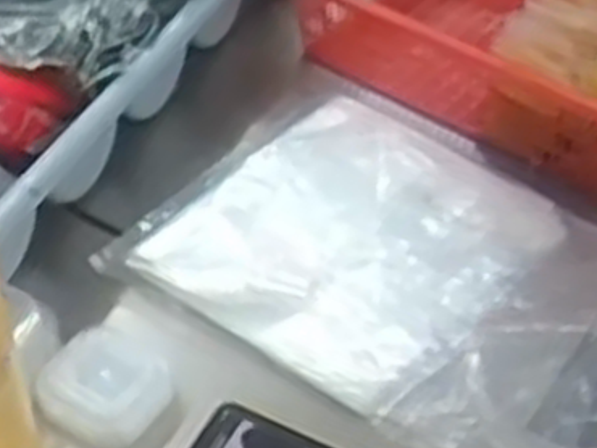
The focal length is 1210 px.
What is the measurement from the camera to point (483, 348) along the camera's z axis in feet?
2.761

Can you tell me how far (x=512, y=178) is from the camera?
1.009 meters

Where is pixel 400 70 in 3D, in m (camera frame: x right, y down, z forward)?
(0.092, -0.139, 1.105)

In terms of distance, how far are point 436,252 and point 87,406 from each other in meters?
0.296

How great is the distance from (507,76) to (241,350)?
0.309 metres

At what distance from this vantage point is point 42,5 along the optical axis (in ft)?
3.250

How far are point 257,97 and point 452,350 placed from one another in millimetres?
365

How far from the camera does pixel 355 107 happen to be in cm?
106.1

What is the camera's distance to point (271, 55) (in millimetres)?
1143

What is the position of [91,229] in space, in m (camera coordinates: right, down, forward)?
(-0.166, 0.004, 0.961)

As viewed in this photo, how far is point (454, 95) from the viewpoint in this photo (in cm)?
111.8

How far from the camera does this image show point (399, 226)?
0.965 m

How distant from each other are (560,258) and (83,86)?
0.392 m

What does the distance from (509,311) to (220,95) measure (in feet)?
1.307

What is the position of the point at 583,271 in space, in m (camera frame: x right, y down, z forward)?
(0.212, 0.036, 0.915)

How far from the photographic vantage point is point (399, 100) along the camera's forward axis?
1.092 m

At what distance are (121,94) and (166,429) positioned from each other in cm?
27.9

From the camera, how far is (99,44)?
0.974 metres
